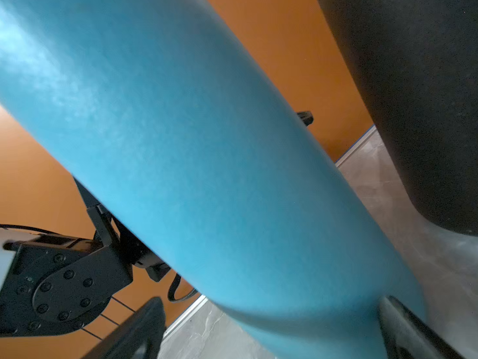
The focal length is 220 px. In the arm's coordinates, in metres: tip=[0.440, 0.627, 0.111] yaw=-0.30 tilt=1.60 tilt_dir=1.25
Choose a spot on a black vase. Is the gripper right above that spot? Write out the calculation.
Black vase: at (470, 69)
Spot straight below the gripper: (272, 308)
Offset right in the picture ≈ 0.120 m
Offset up in the picture ≈ 0.039 m
Picture right, in the arm's axes = (cos(yaw), sin(yaw)) = (cos(-0.30), sin(-0.30)) = (0.955, -0.296)
Picture up, in the arm's axes = (-sin(yaw), cos(yaw)) = (0.296, 0.955)
Move = offset right × picture right + offset up × picture up = 0.120 × (0.955, -0.296) + 0.039 × (0.296, 0.955) = (0.126, 0.002) m
Target = tip + move = (0.440, 0.627) + (0.126, 0.002) = (0.566, 0.629) m
Distance to move = √(0.126² + 0.002²) = 0.126 m
Lined up (within 0.02 m)? 0.126 ≥ 0.02, so no
